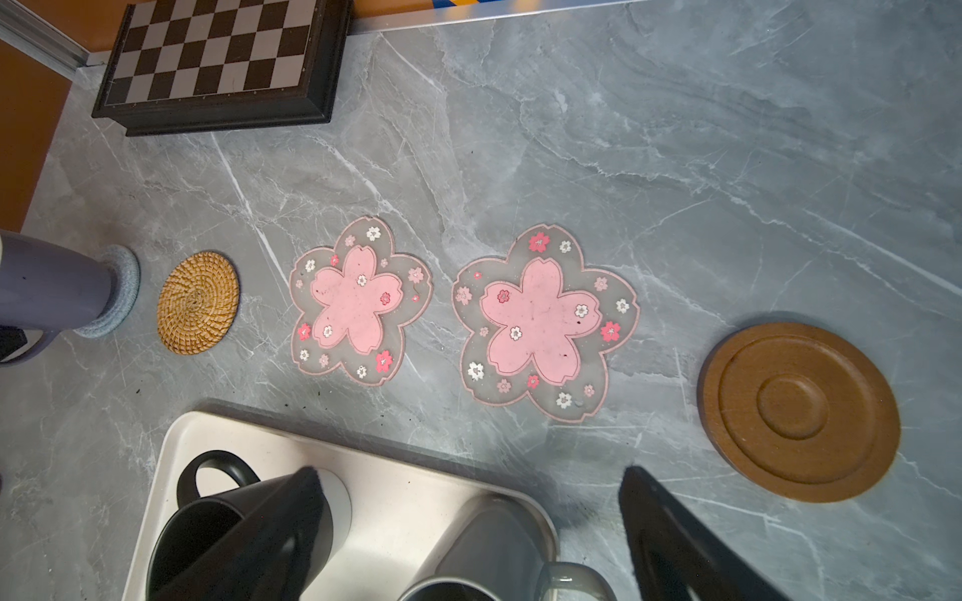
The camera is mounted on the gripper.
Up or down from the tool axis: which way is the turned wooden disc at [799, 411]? down
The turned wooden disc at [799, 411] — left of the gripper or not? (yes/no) no
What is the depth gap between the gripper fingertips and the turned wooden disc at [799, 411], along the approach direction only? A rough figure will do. 11cm
